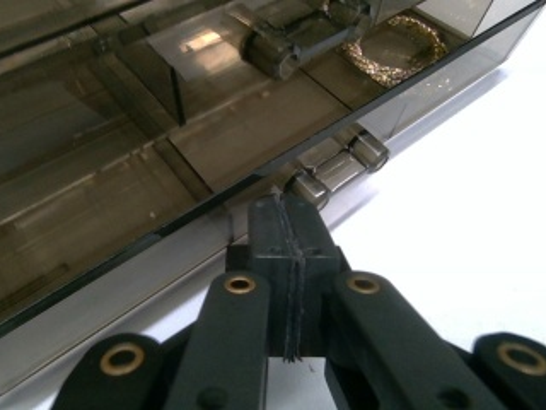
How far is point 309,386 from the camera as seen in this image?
0.09 metres

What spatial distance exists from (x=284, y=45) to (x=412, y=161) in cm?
7.9

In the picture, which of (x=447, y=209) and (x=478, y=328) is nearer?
(x=478, y=328)

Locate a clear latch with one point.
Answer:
(342, 166)

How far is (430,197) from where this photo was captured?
0.14 metres

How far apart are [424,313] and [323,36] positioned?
0.269ft

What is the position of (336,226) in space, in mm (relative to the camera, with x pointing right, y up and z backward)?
(20, -7, -120)

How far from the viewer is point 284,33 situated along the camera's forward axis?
0.09 m

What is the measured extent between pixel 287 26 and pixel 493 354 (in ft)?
0.25

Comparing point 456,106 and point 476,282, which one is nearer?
point 476,282

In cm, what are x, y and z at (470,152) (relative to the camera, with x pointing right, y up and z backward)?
(7.5, 2.0, -14.8)

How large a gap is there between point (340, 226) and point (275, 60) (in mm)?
59

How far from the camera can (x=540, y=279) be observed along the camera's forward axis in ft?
0.40

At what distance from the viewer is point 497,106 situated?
16.3 centimetres

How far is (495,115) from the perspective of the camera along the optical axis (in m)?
0.16

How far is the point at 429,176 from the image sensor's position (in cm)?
14.0

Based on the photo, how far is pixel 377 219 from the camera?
5.06 inches

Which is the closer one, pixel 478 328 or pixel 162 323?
pixel 162 323
